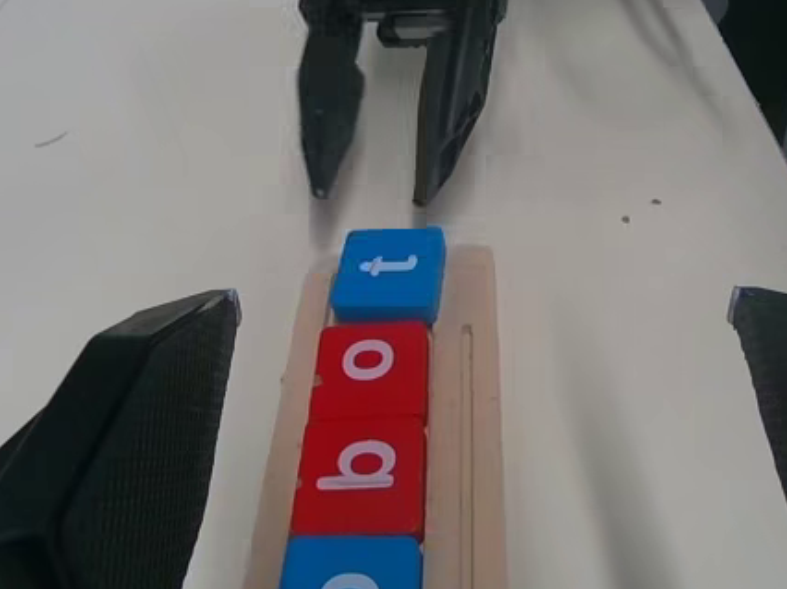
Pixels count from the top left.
Camera distance of the red block at column 363, row 466?
A) 10.3 inches
B) 3.8 inches
C) 6.2 inches
D) 2.3 inches

C) 6.2 inches

the red block at column 363, row 466, width
[inches]

1.1 inches

